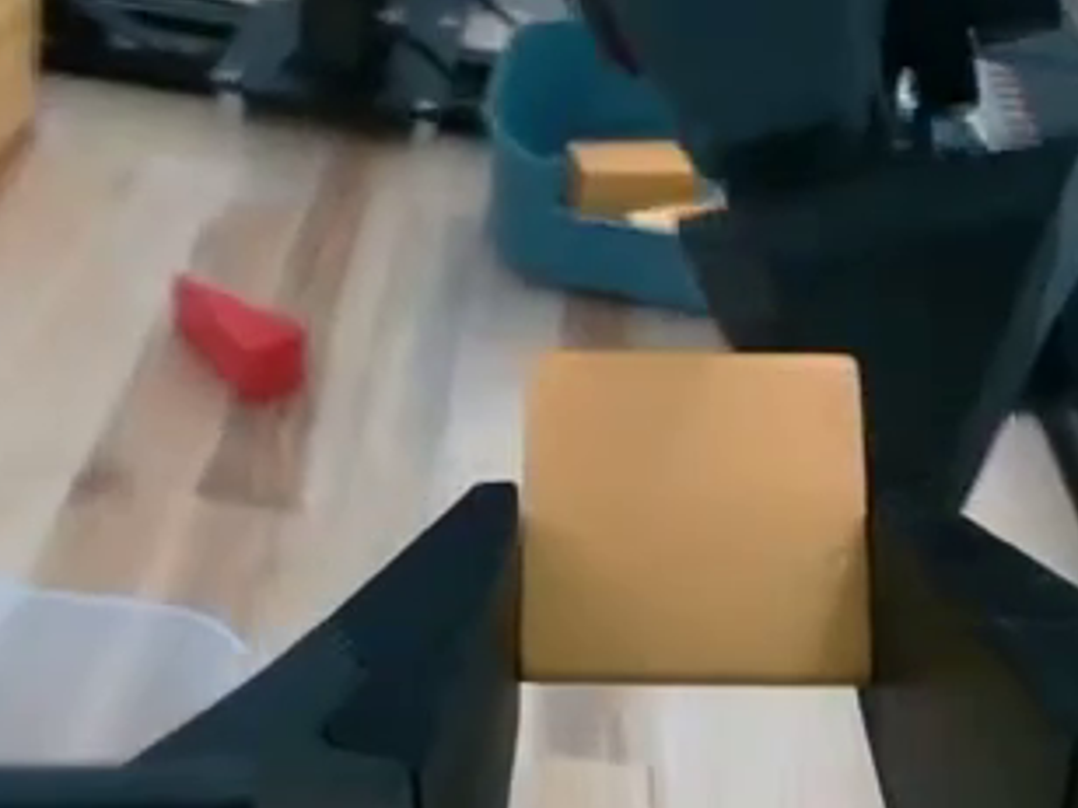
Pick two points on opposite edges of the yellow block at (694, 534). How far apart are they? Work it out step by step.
Physical span ≈ 2.9 cm
Endpoints: (694, 355), (694, 680)
Span in the image = 680 - 355 = 325 px
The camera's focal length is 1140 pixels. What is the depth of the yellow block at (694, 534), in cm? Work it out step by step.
Distance = focal length * physical span / span in the image = 1140 * 2.9 / 325 = 10.2 cm
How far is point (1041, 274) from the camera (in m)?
0.157
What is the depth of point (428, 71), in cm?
64.7
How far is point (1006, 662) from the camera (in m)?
0.069
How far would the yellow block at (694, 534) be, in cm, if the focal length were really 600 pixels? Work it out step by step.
Distance = focal length * physical span / span in the image = 600 * 2.9 / 325 = 5.4 cm
